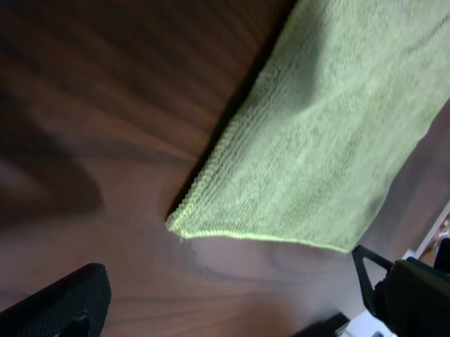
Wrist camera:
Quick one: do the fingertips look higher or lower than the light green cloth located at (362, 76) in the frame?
lower
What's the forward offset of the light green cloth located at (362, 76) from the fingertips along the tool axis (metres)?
around 0.123 meters
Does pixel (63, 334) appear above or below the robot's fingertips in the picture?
below
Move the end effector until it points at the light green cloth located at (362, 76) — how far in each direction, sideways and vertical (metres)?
right: 0.075 meters, up: 0.041 meters
